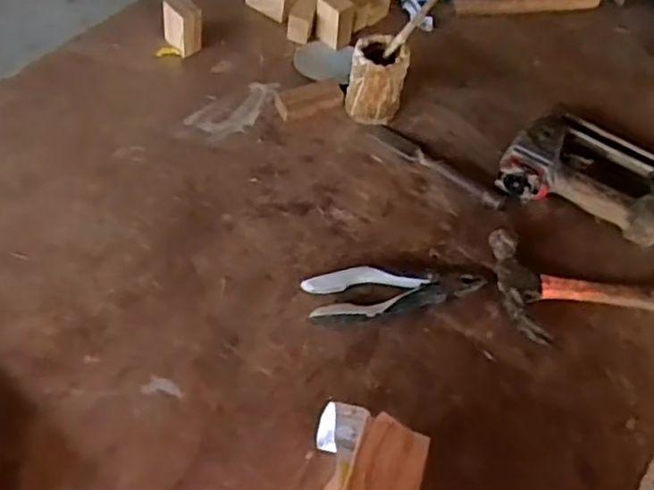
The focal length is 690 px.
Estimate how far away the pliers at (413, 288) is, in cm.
73.0
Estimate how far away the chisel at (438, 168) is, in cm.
83.7
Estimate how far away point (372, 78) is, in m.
0.824
